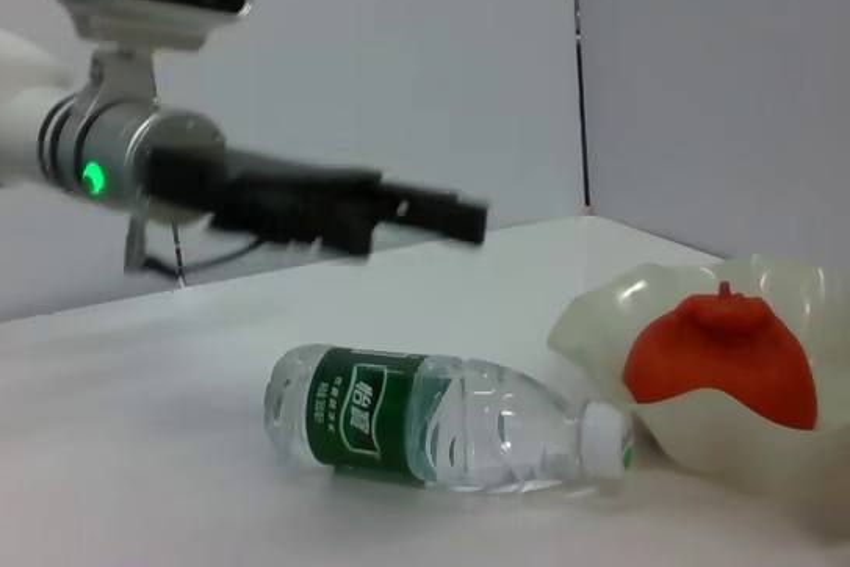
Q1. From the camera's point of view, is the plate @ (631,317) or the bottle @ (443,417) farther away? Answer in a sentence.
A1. It would be the plate.

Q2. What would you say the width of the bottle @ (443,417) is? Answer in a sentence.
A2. I'd say 6.3 centimeters.

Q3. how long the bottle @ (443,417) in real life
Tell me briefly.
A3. Looks like 18.4 centimeters.

